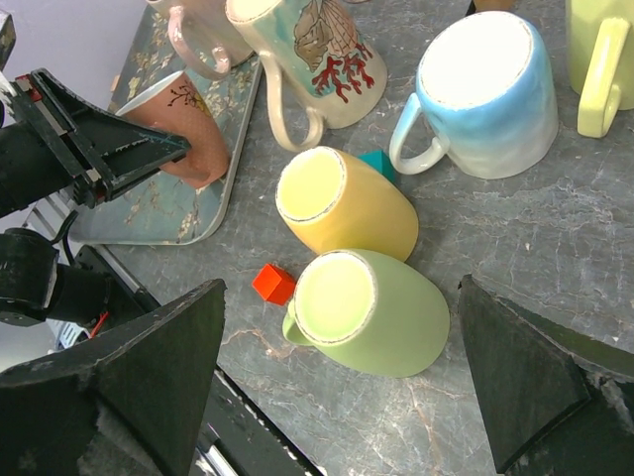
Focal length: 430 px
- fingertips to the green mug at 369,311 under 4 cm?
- no
